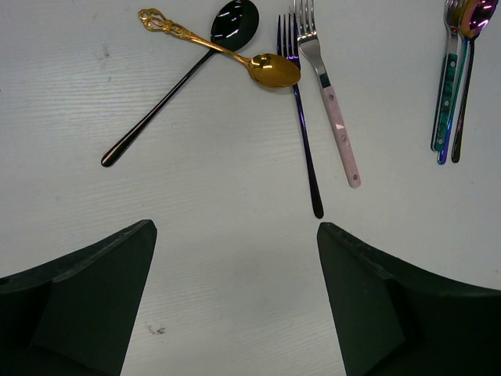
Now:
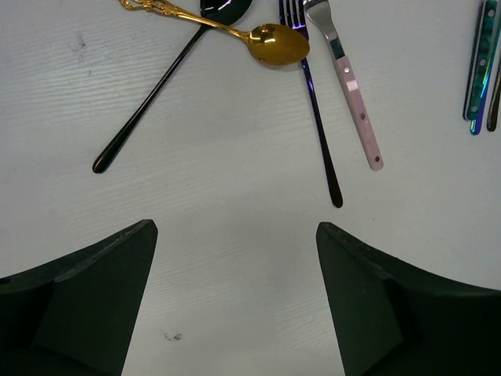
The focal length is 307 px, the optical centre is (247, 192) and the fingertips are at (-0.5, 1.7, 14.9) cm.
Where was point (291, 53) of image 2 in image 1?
[285, 78]
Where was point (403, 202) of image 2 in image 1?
[378, 219]
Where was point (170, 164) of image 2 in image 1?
[171, 165]
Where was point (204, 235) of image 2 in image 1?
[196, 233]
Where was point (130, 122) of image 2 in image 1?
[139, 124]
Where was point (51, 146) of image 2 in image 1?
[66, 139]
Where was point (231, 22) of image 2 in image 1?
[236, 49]
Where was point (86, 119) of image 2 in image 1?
[101, 118]
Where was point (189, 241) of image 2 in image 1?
[182, 238]
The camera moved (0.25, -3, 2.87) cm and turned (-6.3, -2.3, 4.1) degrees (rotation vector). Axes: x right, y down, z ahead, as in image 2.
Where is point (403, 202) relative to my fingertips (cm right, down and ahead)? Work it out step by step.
Same point in image 1: (378, 219)
Lens distortion: small
With the camera's turn undone = (378, 219) rotated by (6.3, 2.3, -4.1) degrees = (393, 175)
Disparity in y = 175 − 202 = -27 px
Pixels from centre = 175 − 192 = -17 px
Depth = (focal length × move down − pixels from centre × move ahead) ÷ disparity = (307 × (-3) − (-17) × 2.87) ÷ (-27) = (-921 − (-48.79)) ÷ (-27) = -872.21 ÷ (-27) = 32.3 cm
Right of the camera ≈ 16.6 cm
Down from the camera ≈ 1.0 cm
Offset = (right, down, depth) − fingertips = (16.6, 1.0, 32.3) − (-0.5, 1.7, 14.9) = (17.1, -0.7, 17.4) cm
Between the fingers? no
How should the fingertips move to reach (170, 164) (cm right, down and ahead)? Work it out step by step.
Same point in image 1: (171, 165)
Lens distortion: small
With the camera's turn undone = (171, 165) rotated by (6.3, 2.3, -4.1) degrees = (180, 136)
Disparity in y = 136 − 164 = -28 px
Pixels from centre = 136 − 192 = -56 px
Depth = (focal length × move down − pixels from centre × move ahead) ÷ disparity = (307 × (-3) − (-56) × 2.87) ÷ (-28) = (-921 − (-160.72)) ÷ (-28) = -760.28 ÷ (-28) = 27.2 cm
Right of the camera = (x − centre x) × depth ÷ focal length = (170 − 247) × 27.2 ÷ 307 = -6.8 cm
Down from the camera = (y − centre y) × depth ÷ focal length = (164 − 192) × 27.2 ÷ 307 = -2.5 cm
Offset = (right, down, depth) − fingertips = (-6.8, -2.5, 27.2) − (-0.5, 1.7, 14.9) = (-6.3, -4.2, 12.3) cm
Between the fingers? no
